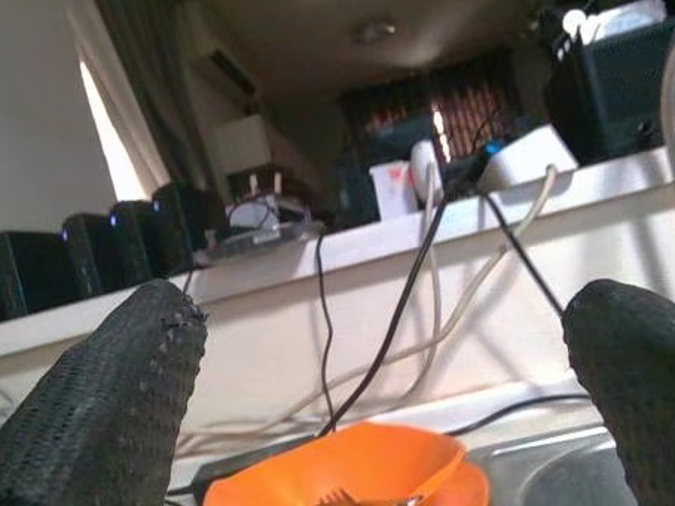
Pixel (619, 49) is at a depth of 0.70 m.
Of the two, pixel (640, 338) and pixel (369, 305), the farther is pixel (369, 305).
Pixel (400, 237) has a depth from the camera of 0.62 m.
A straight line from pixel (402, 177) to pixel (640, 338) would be 0.61 m long.
